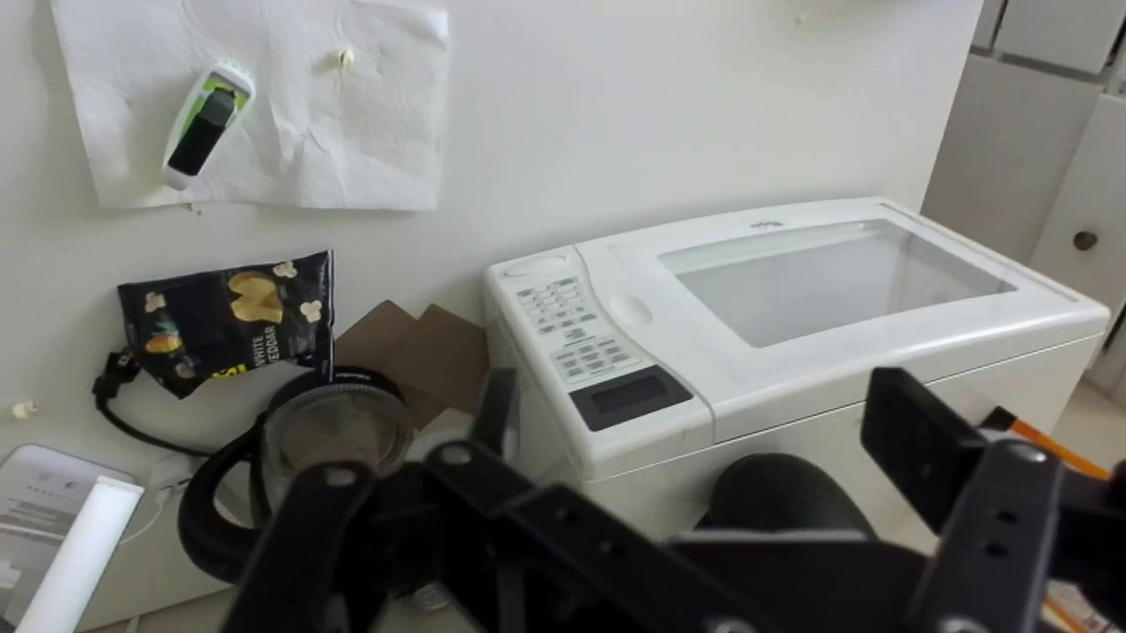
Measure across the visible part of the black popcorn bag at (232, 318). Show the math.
Actual size ≈ 9.3 cm
Edge pixels: (224, 270), (241, 372)
Size in pixels = √((241 - 224)² + (372 - 270)²) = 103 px
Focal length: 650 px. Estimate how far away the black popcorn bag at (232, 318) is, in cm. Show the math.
Distance from the camera = focal length · actual size / size in pixels = 650 · 9.3 / 103 = 58.7 cm
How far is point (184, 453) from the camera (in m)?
0.67
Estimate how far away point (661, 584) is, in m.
0.08
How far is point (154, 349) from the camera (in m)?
0.55
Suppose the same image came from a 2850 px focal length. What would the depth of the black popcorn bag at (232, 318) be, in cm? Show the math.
Distance from the camera = focal length · actual size / size in pixels = 2850 · 9.3 / 103 = 257.3 cm
